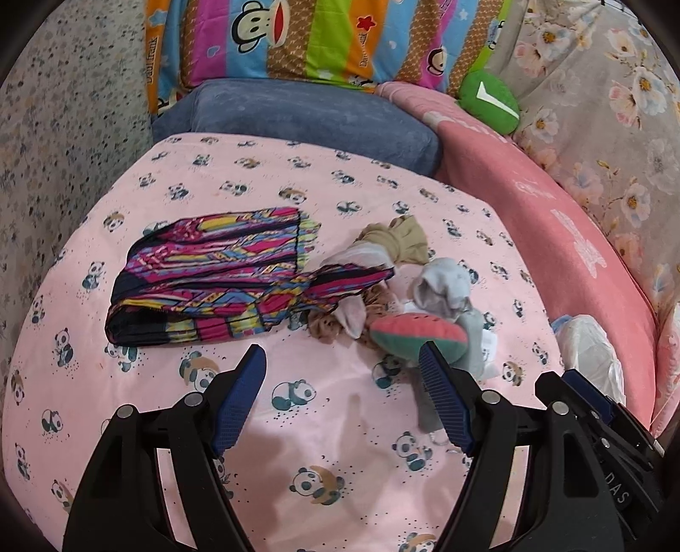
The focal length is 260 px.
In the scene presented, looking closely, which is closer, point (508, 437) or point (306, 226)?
point (508, 437)

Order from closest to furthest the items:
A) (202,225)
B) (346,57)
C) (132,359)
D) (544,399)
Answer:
(544,399) < (132,359) < (202,225) < (346,57)

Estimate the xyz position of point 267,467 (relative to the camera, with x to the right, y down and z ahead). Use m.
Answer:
(-0.050, 0.129, 0.137)

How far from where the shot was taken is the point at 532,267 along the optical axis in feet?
1.661

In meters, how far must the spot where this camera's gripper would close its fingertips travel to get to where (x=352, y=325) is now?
0.064

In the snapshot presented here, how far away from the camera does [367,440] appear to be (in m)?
0.165

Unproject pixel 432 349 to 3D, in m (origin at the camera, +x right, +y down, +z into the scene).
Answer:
(0.040, 0.032, 0.107)

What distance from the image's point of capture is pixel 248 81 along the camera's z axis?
625 mm

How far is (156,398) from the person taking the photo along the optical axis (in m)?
0.140

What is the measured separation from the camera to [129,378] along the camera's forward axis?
139 mm

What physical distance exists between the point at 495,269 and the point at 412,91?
89.1 centimetres

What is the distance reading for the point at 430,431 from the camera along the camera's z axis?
178mm

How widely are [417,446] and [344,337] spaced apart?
4.39 inches

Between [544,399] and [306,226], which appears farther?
[306,226]

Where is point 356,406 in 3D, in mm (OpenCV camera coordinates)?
(12, 99, 181)

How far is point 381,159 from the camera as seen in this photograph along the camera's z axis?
0.696 metres

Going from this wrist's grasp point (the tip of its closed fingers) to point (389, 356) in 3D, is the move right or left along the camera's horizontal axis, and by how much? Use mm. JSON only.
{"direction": "right", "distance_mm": 42}

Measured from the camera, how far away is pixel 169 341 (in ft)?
0.527

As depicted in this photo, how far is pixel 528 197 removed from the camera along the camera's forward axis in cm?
50.4

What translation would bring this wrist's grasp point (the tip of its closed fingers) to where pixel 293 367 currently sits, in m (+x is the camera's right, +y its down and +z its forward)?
(-0.036, 0.035, 0.057)

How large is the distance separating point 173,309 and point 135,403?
0.082 m

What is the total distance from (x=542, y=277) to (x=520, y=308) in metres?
0.290

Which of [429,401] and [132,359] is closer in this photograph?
[132,359]

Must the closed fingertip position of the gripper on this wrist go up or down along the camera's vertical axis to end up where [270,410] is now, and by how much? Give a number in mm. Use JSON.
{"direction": "down", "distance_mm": 61}

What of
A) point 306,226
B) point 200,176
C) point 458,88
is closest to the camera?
point 306,226

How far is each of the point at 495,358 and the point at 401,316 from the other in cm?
15.1

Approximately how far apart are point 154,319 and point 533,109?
1.537 metres
